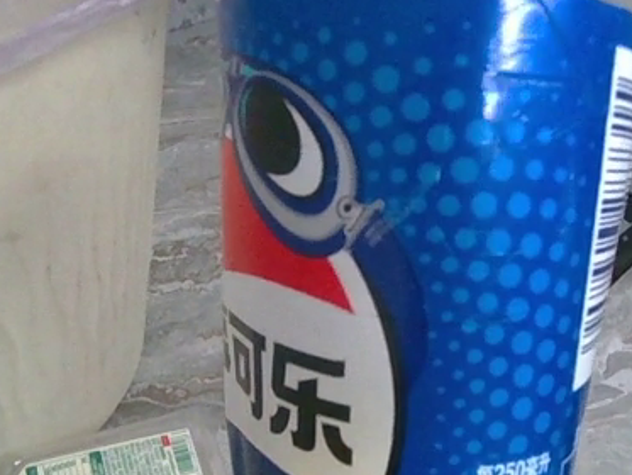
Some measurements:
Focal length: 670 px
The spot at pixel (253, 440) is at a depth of 7.2 centimeters.
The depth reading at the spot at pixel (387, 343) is 5.9 centimeters.
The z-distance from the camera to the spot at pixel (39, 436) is 30.8 centimeters.
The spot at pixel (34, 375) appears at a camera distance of 28.0 centimeters.
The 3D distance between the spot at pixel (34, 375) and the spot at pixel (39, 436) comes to 4.5 centimeters.
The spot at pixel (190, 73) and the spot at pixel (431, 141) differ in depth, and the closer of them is the spot at pixel (431, 141).
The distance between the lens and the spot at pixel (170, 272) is 45.8 centimeters.
